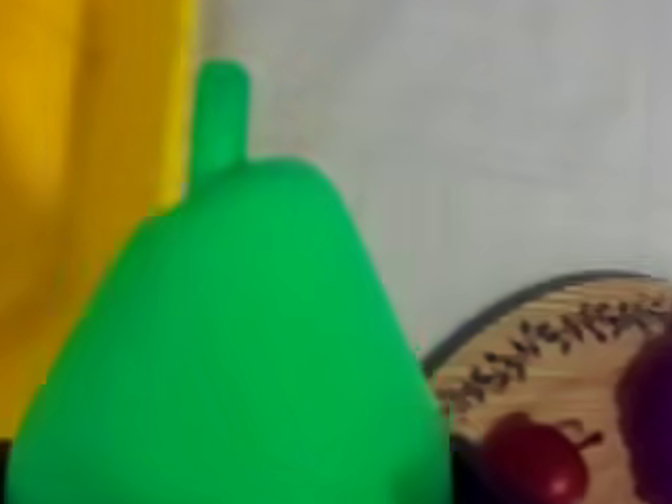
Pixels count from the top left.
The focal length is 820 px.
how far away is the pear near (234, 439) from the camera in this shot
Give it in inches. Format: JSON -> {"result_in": 4.0}
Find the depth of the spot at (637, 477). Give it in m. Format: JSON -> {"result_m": 0.428}
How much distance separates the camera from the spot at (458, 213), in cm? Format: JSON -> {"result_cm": 40.5}
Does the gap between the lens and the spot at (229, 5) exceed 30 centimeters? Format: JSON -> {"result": true}
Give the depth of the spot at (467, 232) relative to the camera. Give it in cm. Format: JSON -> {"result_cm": 40.6}
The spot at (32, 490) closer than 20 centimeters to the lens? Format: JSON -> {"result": true}
